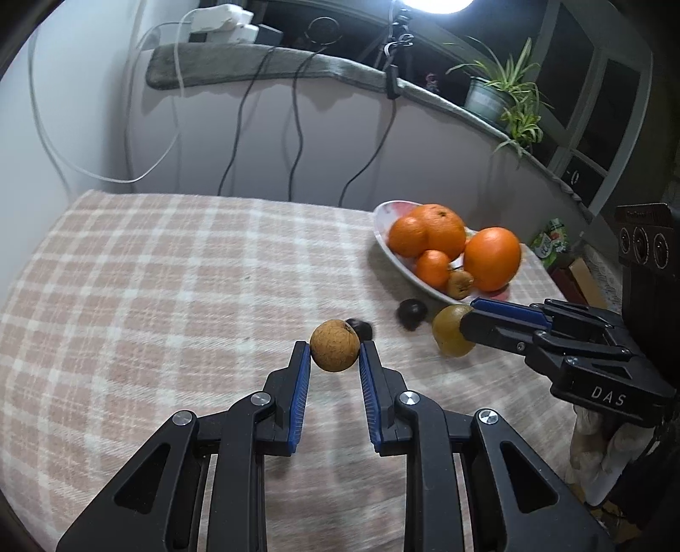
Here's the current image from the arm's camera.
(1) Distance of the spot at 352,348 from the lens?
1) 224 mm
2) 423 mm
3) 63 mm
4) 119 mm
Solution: 4
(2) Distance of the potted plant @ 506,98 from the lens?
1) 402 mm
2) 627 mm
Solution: 1
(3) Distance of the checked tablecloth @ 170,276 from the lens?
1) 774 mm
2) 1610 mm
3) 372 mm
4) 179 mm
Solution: 4
